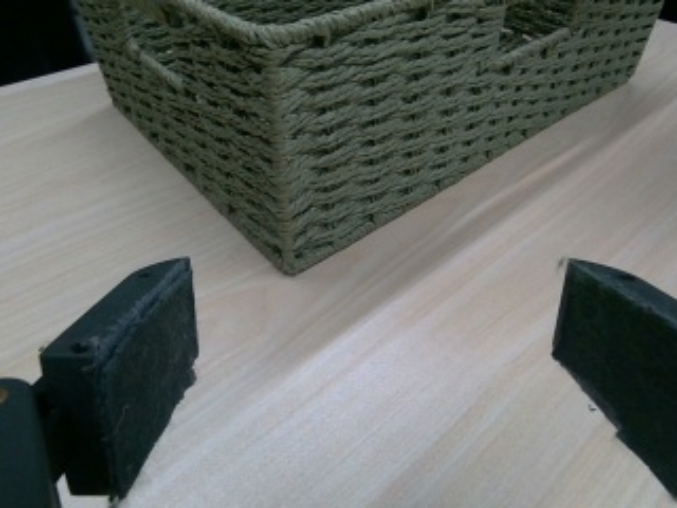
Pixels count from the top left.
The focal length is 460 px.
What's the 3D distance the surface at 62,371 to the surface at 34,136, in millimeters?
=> About 347 millimeters, straight-line.
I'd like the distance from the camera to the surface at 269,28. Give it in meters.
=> The surface at 269,28 sits about 0.168 meters away.
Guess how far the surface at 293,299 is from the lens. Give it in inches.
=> The depth is 9.1 inches.
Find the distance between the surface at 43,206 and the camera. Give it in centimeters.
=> That's 28.1 centimeters.
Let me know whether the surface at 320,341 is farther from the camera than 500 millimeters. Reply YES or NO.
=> NO
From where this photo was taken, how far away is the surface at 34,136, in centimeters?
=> About 33.6 centimeters.
